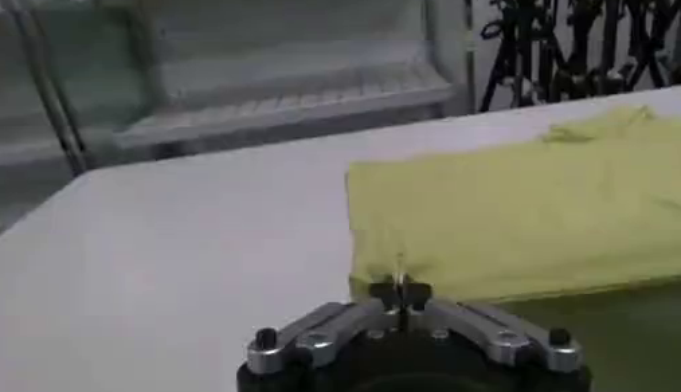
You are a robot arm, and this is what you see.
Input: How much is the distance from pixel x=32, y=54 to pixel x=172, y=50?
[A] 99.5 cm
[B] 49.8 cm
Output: B
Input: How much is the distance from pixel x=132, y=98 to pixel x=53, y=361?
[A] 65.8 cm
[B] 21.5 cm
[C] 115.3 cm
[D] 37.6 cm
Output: C
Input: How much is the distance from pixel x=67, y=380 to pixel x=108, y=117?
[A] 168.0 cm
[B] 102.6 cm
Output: B
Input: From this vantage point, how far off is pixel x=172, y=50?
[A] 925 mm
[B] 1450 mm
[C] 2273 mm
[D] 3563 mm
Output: B
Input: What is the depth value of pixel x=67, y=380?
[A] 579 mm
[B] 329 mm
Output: B
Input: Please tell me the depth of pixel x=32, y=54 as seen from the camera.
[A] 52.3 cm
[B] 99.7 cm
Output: B
